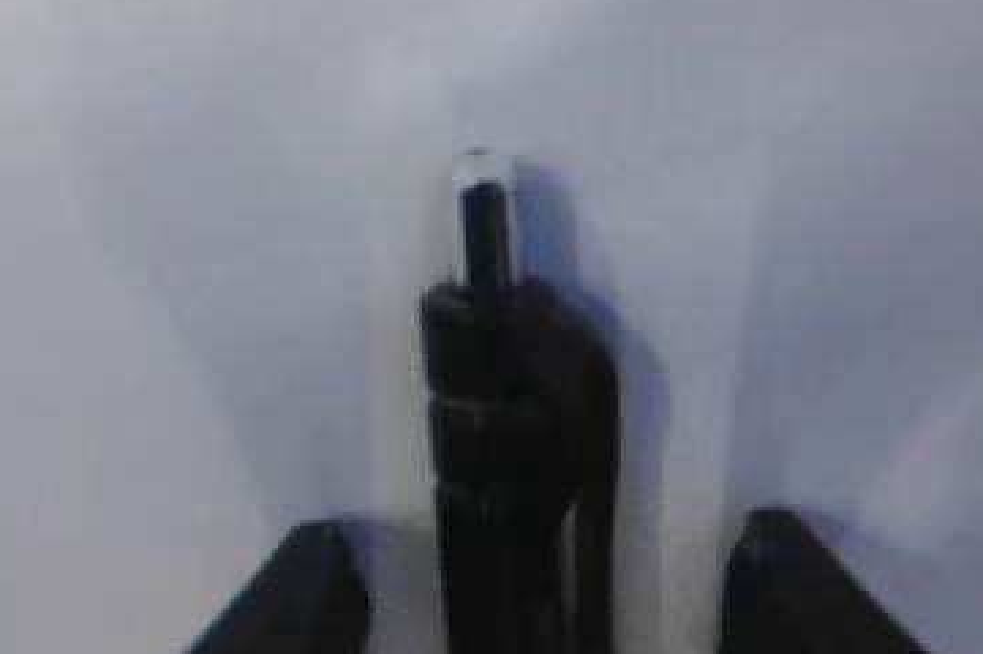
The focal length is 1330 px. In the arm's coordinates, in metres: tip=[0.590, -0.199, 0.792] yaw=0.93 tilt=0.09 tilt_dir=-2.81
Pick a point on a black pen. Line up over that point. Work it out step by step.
Black pen: at (524, 382)
Where the gripper would land: (532, 558)
Offset right in the image ≈ -0.001 m
Offset up in the image ≈ 0.021 m
Image right, in the arm's axes = (cos(yaw), sin(yaw)) = (cos(0.93), sin(0.93)) = (0.598, 0.802)
Image up, in the arm's axes = (-sin(yaw), cos(yaw)) = (-0.802, 0.598)
Move = offset right × image right + offset up × image up = -0.001 × (0.598, 0.802) + 0.021 × (-0.802, 0.598) = (-0.017, 0.012) m
Goal = tip + move = (0.590, -0.199) + (-0.017, 0.012) = (0.573, -0.187) m
Distance to move = √((-0.017)² + 0.012²) = 0.021 m
Lined up before the move (within 0.02 m)? 0.021 ≥ 0.02, so no
